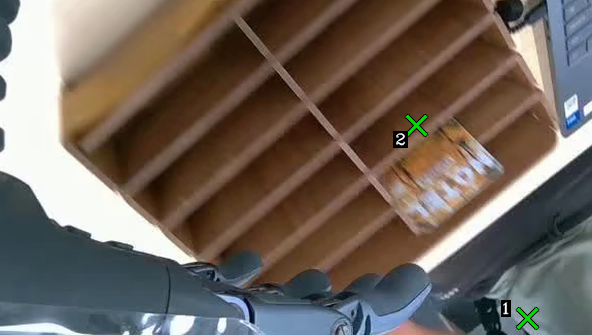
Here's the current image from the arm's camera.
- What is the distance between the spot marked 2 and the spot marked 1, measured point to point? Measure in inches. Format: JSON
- {"estimate_in": 34.7}
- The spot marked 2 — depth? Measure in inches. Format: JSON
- {"estimate_in": 9.7}
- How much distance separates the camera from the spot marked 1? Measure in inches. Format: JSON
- {"estimate_in": 37.1}
